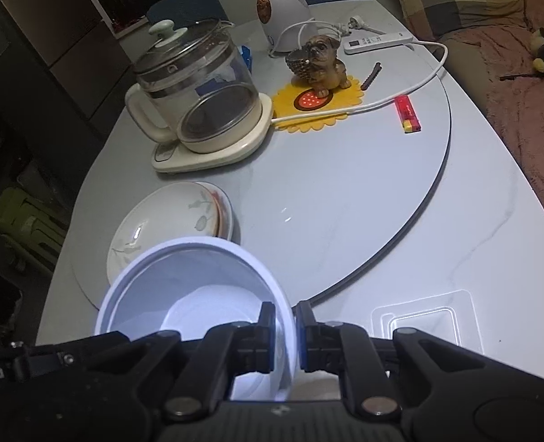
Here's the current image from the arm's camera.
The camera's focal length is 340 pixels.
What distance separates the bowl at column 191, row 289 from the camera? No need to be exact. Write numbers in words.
one hundred eighty-eight millimetres
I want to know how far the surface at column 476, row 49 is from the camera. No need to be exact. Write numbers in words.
one thousand ninety-seven millimetres
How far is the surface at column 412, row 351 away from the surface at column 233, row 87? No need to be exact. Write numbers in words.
four hundred fifty-three millimetres
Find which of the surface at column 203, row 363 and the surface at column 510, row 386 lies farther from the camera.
the surface at column 203, row 363
